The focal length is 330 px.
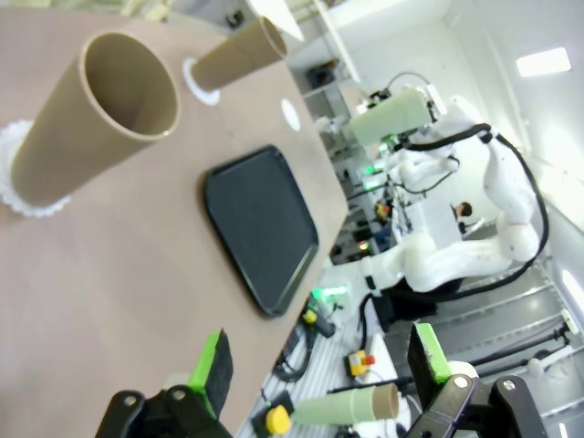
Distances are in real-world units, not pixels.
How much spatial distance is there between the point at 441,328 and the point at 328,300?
10.626 feet

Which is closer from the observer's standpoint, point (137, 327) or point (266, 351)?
point (137, 327)

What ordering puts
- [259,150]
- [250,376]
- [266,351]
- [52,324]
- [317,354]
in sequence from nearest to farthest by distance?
[52,324]
[250,376]
[266,351]
[259,150]
[317,354]

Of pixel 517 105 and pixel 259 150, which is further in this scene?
pixel 517 105

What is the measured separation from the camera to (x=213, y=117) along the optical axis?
0.560 meters

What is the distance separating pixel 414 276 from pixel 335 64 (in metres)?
4.367

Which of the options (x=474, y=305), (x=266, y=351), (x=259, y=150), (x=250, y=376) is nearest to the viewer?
(x=250, y=376)

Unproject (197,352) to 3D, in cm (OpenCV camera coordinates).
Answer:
(-11.2, 15.3, 36.8)

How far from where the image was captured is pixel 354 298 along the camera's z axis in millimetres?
1065

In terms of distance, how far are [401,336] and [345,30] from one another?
12.019ft

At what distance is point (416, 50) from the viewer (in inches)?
162.92

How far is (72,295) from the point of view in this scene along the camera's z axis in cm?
25.2

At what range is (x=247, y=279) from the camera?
48.4 cm

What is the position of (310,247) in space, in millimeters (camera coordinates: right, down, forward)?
(43, 53, 752)

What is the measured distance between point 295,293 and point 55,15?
0.586 metres

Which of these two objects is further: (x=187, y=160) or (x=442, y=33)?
(x=442, y=33)

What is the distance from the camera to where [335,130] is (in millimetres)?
2314

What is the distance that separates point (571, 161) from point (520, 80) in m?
1.100

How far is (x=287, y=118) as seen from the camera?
901mm

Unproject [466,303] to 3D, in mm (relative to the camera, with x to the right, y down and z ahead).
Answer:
(2246, 1016, 3796)

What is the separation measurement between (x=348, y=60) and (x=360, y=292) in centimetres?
294.1

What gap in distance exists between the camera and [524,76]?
273.0 cm

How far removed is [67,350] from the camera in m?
0.229
